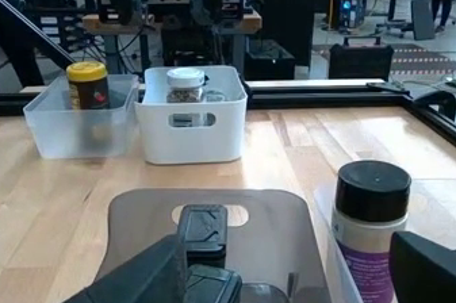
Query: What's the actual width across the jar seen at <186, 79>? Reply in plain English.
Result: 1.6 in or so.
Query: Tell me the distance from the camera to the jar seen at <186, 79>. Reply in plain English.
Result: The depth is 20.0 in.
